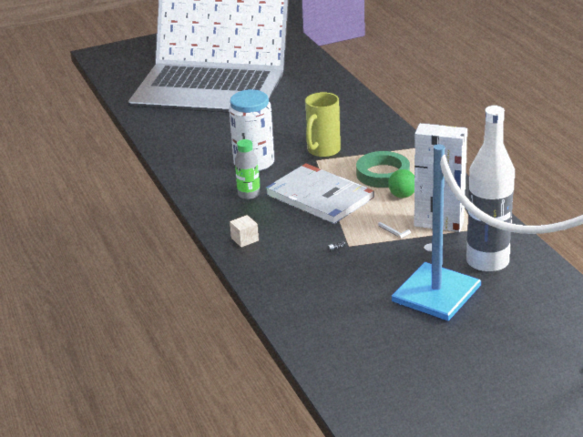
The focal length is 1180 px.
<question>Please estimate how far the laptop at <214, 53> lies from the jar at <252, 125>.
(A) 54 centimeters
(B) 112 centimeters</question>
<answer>A</answer>
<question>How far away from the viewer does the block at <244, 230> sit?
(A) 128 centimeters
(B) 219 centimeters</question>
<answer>B</answer>
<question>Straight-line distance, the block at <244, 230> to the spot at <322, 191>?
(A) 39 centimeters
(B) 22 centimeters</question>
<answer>B</answer>
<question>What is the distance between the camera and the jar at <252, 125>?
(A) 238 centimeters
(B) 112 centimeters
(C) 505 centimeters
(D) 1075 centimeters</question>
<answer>A</answer>
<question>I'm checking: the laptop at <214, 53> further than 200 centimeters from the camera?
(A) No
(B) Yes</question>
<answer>B</answer>
